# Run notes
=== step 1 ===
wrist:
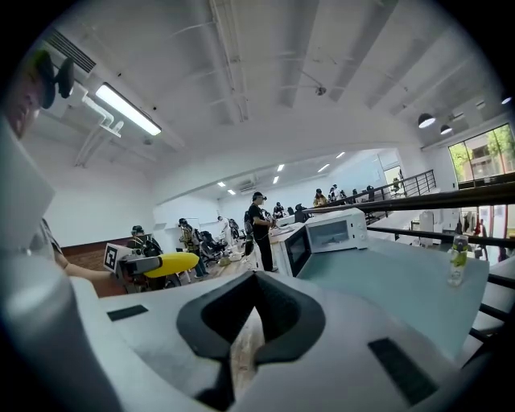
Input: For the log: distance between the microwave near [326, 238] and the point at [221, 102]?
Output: 9.1 feet
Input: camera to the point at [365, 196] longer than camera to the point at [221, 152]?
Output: yes
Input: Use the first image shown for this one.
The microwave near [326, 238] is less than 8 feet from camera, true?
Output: yes
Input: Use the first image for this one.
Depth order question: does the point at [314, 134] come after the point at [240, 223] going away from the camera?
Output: no
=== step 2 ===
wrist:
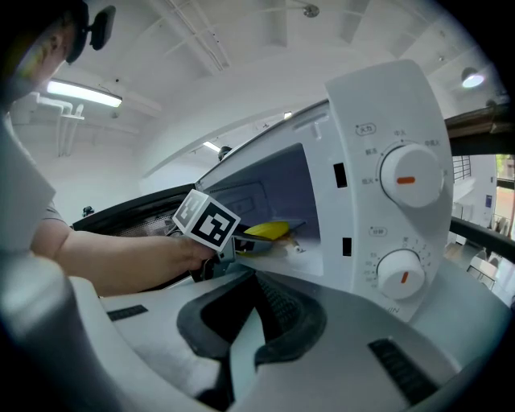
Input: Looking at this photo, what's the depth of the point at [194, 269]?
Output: 0.6 feet
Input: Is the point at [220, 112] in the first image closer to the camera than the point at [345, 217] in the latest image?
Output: no
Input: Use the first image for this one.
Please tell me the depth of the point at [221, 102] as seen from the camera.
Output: 6.0 feet
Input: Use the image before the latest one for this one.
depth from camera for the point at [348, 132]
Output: 8.2 feet
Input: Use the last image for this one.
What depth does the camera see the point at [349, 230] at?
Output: 0.3 feet
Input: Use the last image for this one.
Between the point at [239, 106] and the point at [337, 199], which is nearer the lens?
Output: the point at [337, 199]
